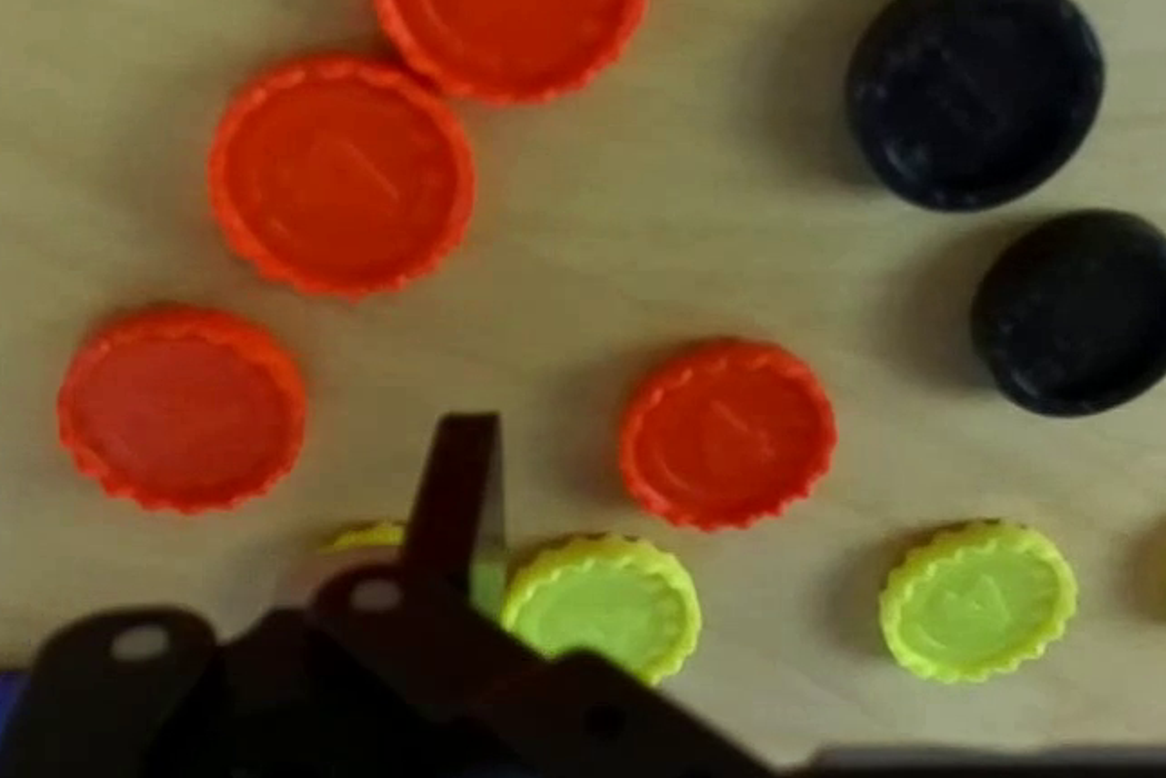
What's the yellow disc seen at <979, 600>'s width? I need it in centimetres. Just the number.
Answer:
3.3
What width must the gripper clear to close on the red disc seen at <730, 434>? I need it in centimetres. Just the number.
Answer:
3.2
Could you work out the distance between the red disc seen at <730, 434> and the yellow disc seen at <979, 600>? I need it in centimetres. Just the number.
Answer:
5.8
